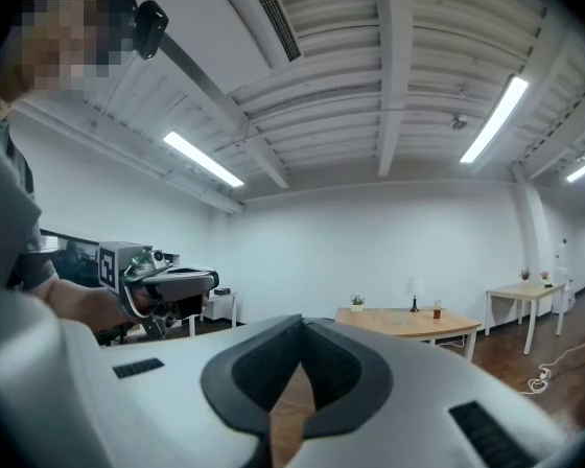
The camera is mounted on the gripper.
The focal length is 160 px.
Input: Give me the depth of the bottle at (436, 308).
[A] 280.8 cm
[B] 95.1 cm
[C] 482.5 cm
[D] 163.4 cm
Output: [B]
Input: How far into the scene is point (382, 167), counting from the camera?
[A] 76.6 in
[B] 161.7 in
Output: [A]
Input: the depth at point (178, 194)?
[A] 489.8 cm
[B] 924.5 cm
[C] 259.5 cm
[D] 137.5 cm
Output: [C]
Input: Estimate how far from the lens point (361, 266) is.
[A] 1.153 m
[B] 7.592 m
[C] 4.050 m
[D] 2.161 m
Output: [D]
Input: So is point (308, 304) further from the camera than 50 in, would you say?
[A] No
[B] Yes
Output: [B]
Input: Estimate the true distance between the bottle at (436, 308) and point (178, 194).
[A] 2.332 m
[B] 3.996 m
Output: [B]
